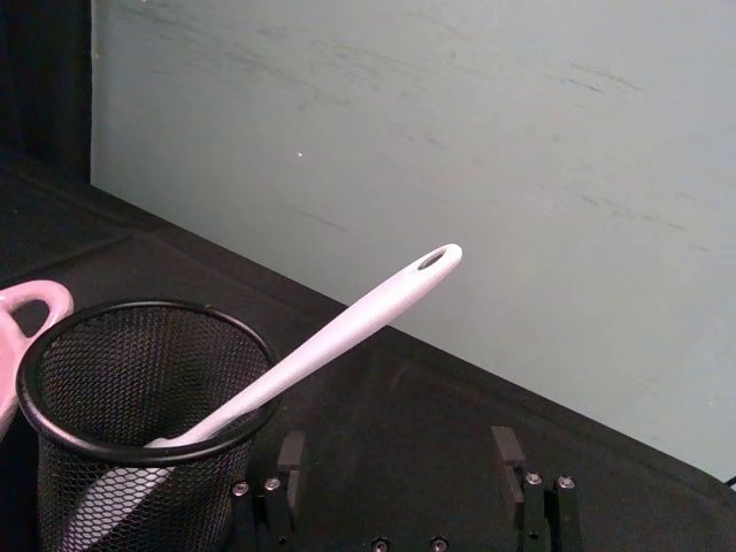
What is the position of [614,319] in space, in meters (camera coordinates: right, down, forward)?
(0.381, 0.065, 0.694)

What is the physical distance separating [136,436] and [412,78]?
593 mm

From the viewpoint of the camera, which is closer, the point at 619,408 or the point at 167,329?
the point at 167,329

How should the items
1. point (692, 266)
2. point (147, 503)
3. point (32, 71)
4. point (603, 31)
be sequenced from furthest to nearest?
point (32, 71), point (692, 266), point (603, 31), point (147, 503)

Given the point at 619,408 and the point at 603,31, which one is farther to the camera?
the point at 619,408

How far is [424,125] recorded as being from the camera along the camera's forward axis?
671 mm

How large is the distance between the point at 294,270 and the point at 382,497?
585 mm

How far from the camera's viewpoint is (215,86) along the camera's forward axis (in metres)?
0.749

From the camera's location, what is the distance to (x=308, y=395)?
0.333 metres

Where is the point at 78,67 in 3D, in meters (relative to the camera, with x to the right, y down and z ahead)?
(-0.487, -0.355, 0.758)

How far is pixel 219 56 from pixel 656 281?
75.8 cm

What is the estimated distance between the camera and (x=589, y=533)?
31.3 cm

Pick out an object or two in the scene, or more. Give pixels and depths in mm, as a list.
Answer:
- spoon [346,326]: 157 mm

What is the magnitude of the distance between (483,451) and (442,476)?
0.047m

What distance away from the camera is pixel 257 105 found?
73.8 centimetres

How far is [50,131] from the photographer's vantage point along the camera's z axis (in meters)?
0.794

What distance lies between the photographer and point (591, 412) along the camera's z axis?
0.768m

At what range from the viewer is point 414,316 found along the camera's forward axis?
2.604 ft
